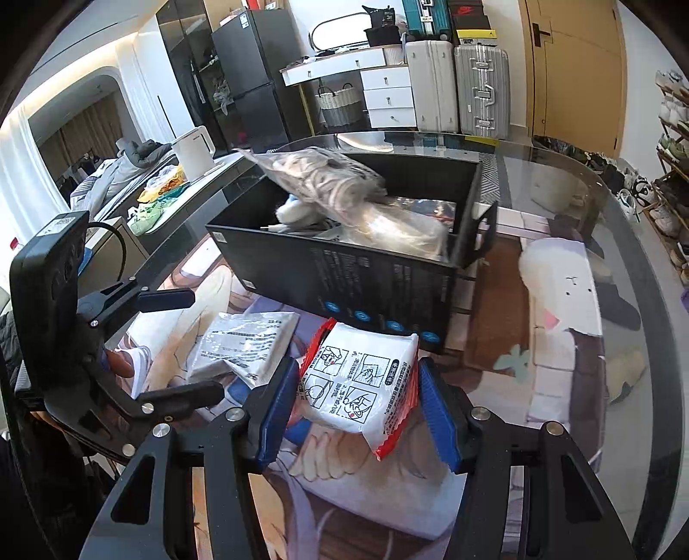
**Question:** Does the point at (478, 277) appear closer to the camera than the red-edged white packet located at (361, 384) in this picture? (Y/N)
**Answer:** N

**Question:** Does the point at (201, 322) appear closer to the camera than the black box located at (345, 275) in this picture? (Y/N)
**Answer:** N

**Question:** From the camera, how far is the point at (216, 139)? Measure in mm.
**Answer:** 2593 millimetres

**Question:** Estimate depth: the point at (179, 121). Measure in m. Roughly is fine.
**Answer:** 2.39 metres

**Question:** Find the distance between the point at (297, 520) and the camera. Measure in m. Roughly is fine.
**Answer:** 0.12 metres

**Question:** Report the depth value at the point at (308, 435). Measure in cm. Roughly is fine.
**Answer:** 15 centimetres

